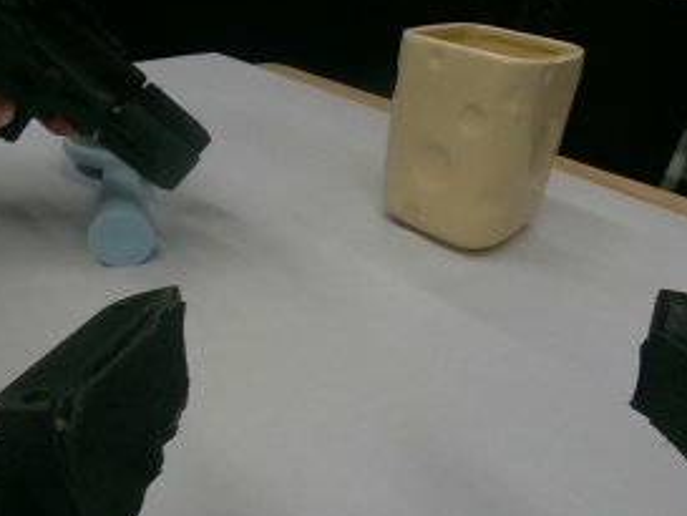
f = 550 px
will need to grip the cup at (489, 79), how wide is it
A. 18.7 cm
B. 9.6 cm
B.

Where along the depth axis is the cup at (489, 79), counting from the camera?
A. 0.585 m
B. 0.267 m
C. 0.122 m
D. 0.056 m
B.

